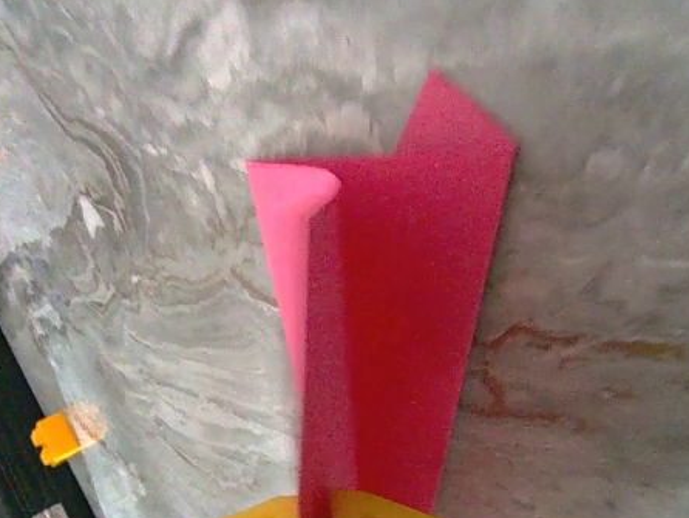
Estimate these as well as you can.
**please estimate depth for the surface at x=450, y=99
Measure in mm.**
The depth is 101 millimetres.

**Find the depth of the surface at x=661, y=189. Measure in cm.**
It's about 8.3 centimetres away.

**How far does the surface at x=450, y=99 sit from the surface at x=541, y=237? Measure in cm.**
About 2.7 centimetres apart.

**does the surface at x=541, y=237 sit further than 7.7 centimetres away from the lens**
yes

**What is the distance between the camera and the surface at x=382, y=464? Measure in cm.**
12.8 centimetres from the camera.

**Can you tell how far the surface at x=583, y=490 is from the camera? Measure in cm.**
That's 10.8 centimetres.

